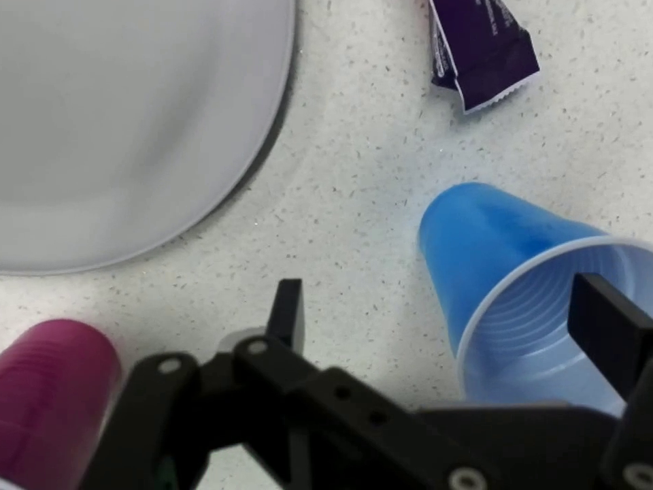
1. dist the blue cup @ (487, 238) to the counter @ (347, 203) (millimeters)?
Measured in 3D, the distance from the blue cup @ (487, 238) to the counter @ (347, 203) is 93 mm.
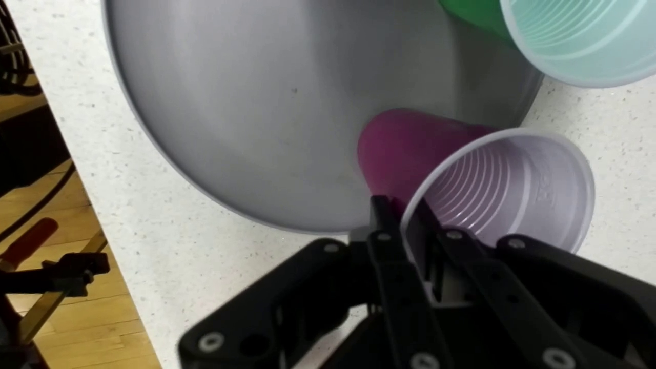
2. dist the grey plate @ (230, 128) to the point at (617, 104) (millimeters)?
Measured in 3D, the distance from the grey plate @ (230, 128) to the point at (617, 104) is 282 mm.
